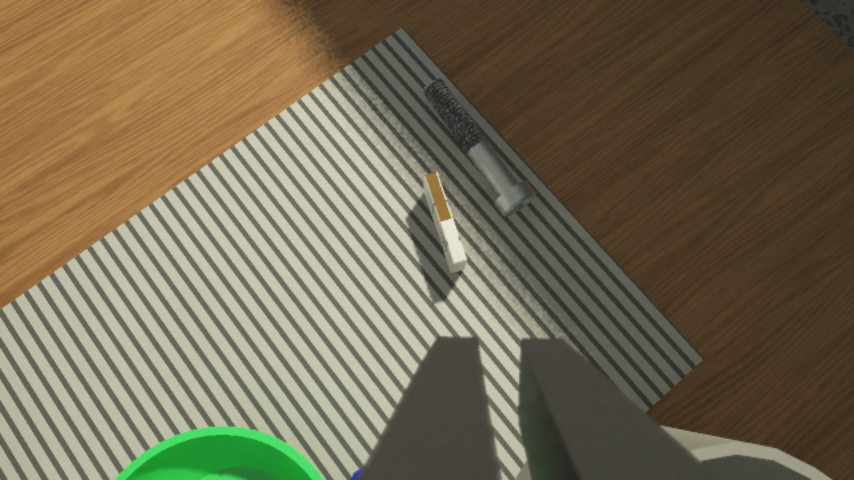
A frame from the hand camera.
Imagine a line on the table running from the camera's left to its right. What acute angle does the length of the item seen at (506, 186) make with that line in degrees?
57
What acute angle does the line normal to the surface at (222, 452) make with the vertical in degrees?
51
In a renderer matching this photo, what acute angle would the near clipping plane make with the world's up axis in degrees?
76
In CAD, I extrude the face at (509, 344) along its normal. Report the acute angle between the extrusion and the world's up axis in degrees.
0
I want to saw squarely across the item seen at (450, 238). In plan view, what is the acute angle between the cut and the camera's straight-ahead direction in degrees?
73
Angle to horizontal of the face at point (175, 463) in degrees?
58
